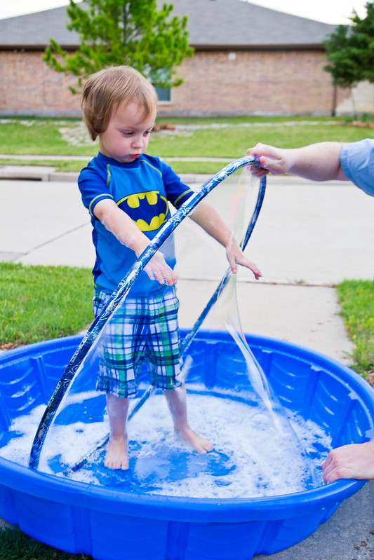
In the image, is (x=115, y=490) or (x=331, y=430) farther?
(x=331, y=430)

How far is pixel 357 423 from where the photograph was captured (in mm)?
2016

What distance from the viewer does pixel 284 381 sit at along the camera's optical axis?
2602 millimetres

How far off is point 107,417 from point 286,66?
21948 mm

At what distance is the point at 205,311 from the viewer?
248 cm

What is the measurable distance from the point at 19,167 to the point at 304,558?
9.76 m

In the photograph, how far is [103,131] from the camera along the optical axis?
72.4 inches

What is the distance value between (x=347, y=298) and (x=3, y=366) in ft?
7.42

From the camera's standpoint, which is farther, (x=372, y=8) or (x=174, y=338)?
(x=372, y=8)

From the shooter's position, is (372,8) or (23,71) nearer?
(372,8)

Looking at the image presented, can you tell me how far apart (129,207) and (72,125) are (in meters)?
16.9

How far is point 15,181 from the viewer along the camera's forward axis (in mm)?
9266

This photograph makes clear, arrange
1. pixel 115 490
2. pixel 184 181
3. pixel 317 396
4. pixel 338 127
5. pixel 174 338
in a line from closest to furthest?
pixel 115 490 < pixel 174 338 < pixel 317 396 < pixel 184 181 < pixel 338 127

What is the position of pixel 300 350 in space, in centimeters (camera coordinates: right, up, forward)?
(50, -31, 251)

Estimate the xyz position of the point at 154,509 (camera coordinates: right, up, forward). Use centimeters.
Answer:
(-8, -54, 133)

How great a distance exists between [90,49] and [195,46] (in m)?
7.35

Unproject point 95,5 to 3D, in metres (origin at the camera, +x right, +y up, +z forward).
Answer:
(-2.79, 8.40, 17.33)

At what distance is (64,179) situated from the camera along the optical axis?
9.38 metres

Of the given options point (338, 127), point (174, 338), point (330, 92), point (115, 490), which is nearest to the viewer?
point (115, 490)

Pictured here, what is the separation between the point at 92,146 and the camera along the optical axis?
44.0 feet

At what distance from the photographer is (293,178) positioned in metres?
9.67

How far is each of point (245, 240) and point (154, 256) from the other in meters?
0.87

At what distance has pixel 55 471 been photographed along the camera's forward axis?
6.29ft
